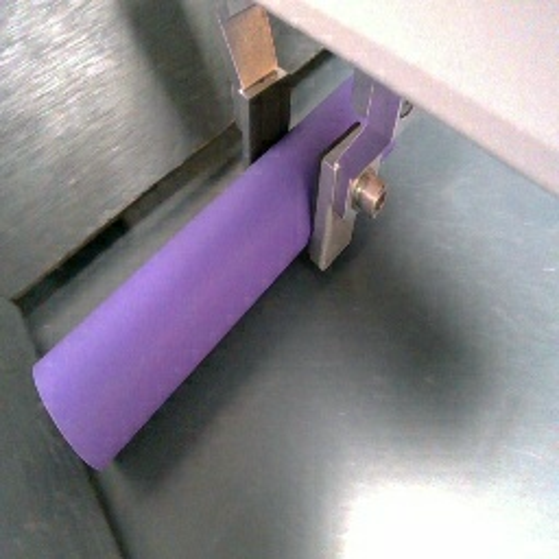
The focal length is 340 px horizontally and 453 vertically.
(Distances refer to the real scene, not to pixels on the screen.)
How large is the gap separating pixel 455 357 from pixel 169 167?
0.140 m

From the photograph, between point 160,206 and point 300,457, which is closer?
point 300,457

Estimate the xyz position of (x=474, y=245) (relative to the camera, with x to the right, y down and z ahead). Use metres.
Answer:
(0.088, -0.012, 0.149)

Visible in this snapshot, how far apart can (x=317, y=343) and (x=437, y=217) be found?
7.6cm

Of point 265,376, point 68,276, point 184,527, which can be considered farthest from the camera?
point 68,276

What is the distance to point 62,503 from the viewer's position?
0.322 ft

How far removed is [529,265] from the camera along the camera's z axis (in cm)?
14.2

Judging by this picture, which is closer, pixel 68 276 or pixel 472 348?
pixel 472 348

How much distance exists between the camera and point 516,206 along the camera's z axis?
0.157 m

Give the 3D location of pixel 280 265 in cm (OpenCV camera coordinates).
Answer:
(0.3, -0.5, 14.8)

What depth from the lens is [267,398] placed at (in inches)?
4.85

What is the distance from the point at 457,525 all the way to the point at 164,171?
0.516ft

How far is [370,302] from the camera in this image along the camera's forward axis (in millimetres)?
139

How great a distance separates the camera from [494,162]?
0.171m

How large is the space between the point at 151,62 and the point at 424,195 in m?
0.140

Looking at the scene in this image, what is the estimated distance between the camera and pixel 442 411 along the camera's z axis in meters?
0.117

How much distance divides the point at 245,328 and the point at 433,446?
74mm

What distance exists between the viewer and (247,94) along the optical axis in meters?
0.145

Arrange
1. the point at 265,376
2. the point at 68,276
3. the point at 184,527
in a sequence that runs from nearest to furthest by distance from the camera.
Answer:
the point at 184,527
the point at 265,376
the point at 68,276

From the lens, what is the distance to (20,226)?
14.0cm

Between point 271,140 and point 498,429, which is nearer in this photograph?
point 498,429

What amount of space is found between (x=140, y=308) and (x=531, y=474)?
134 mm

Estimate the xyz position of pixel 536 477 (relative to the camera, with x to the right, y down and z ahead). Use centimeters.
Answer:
(8.3, 4.6, 10.7)
